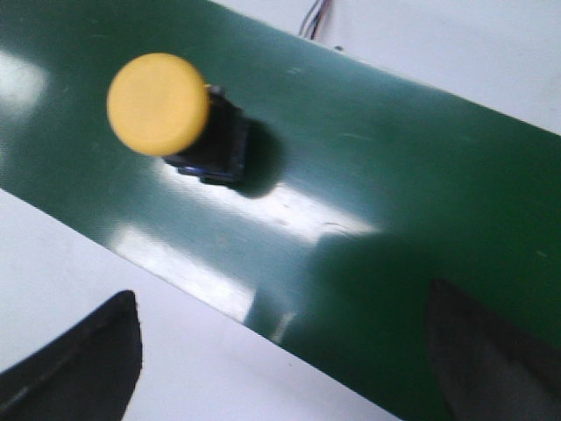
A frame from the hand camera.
> Moving forward 2.2 centimeters along where it's aimed, does the hand stay short of the yellow button? Return a boolean.
True
> Tell me if the yellow button is further right than the fingers. Return a boolean.
False
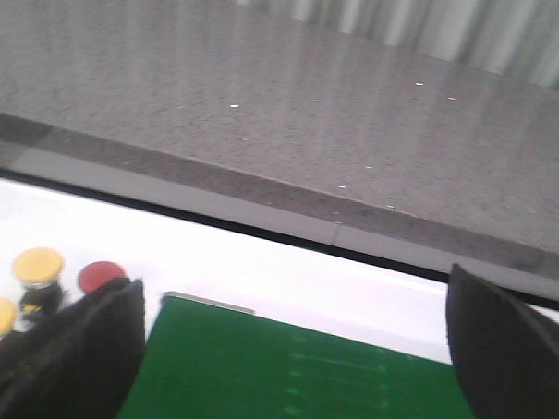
> Moving forward 10 centimeters along where it's aimed, does the hand stay short of the yellow button seen at (40, 265)? Return a boolean.
True
> Tell me if the yellow button seen at (40, 265) is further right than the fingers. Return a boolean.
False
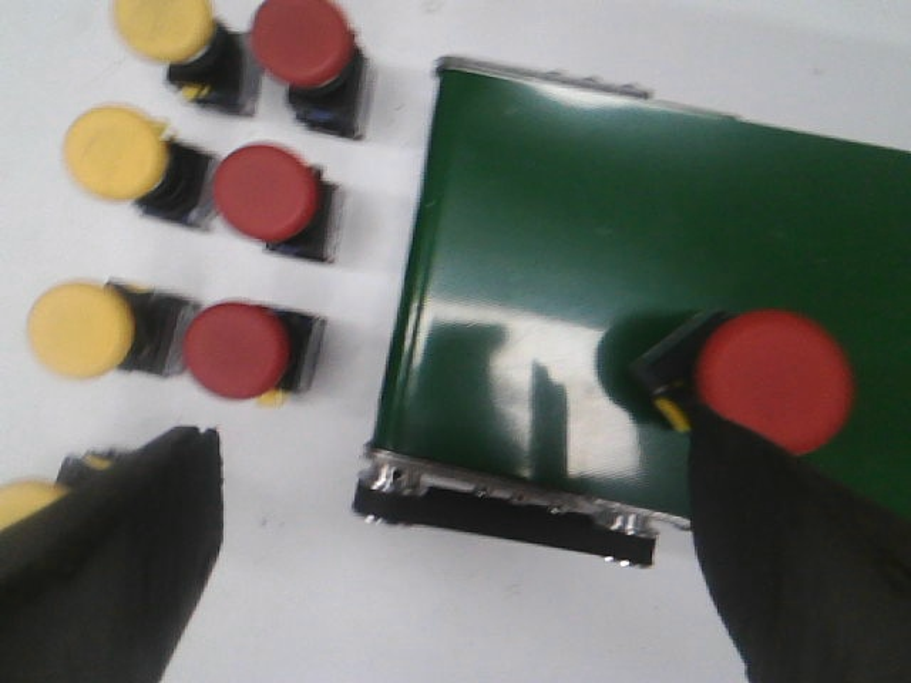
> Moving forward 40 centimeters along where it's aimed, does the hand stay short of the yellow button seen at (80, 320)? Return a boolean.
False
> Tell me if the yellow button seen at (80, 320) is further right than the fingers. Return a boolean.
False
